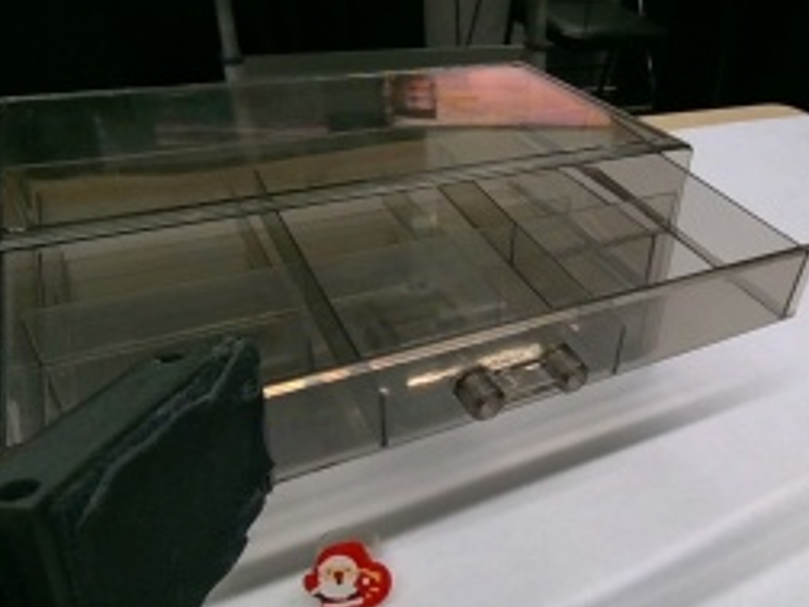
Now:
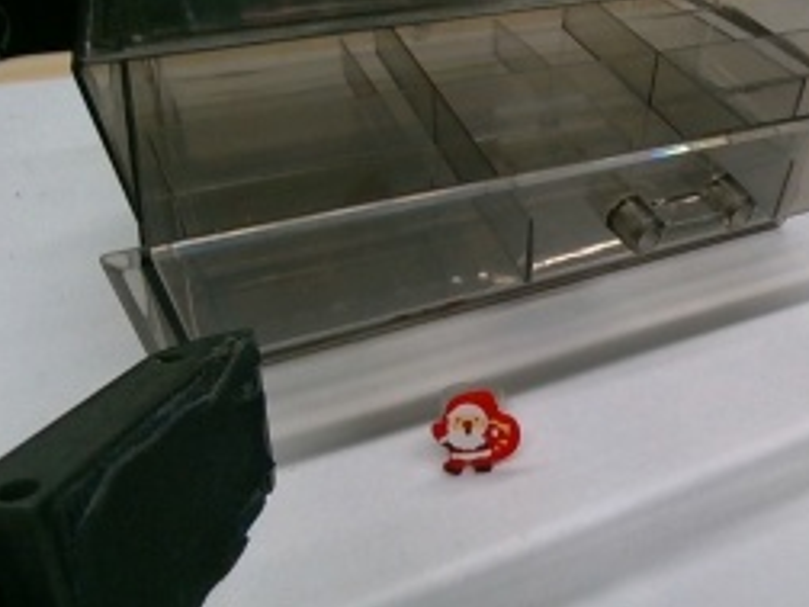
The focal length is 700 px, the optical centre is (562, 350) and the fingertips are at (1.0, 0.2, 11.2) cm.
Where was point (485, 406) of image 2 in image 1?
[355, 556]
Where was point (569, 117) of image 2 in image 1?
[436, 279]
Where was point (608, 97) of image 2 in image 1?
[473, 259]
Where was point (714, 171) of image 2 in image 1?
[551, 342]
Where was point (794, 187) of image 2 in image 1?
[633, 345]
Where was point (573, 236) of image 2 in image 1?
[423, 404]
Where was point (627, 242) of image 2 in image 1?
[470, 410]
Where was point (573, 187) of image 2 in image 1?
[422, 364]
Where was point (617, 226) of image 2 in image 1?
[463, 396]
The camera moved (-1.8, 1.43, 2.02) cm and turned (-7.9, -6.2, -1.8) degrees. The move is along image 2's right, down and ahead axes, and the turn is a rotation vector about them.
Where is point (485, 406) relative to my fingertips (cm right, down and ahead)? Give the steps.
In image 1: (355, 556)
Lens distortion: small
Corrected for the turn = (355, 556) rotated by (7.9, 6.2, 1.8) degrees = (435, 446)
Shift in x = 435 - 485 = -50 px
Pixels from centre = 435 - 562 = -127 px
Depth = (focal length · move right - pixels from centre · move ahead) / shift = (700 · (-1.8) - (-127) · 2.02) / (-50) = (-1260 - (-256.54)) / (-50) = -1003.46 / (-50) = 20.1 cm
Right of the camera = (x - centre x) · depth / focal length = (485 - 562) · 20.1 / 700 = -2.2 cm
Down from the camera = (y - centre y) · depth / focal length = (406 - 350) · 20.1 / 700 = 1.6 cm
Offset = (right, down, depth) - fingertips = (-2.2, 1.6, 20.1) - (1.0, 0.2, 11.2) = (-3.2, 1.4, 8.9) cm
Between the fingers? no
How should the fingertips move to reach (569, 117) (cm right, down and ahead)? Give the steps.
In image 1: (436, 279)
Lens distortion: small
Corrected for the turn = (436, 279) rotated by (7.9, 6.2, 1.8) degrees = (515, 178)
Shift in y = 178 - 117 = 61 px
Pixels from centre = 178 - 350 = -172 px
Depth = (focal length · move down - pixels from centre · move ahead) / shift = (700 · 1.43 - (-172) · 2.02) / 61 = (1001 - (-347.44)) / 61 = 1348.44 / 61 = 22.1 cm
Right of the camera = (x - centre x) · depth / focal length = (569 - 562) · 22.1 / 700 = 0.2 cm
Down from the camera = (y - centre y) · depth / focal length = (117 - 350) · 22.1 / 700 = -7.4 cm
Offset = (right, down, depth) - fingertips = (0.2, -7.4, 22.1) - (1.0, 0.2, 11.2) = (-0.8, -7.6, 10.9) cm
Between the fingers? no
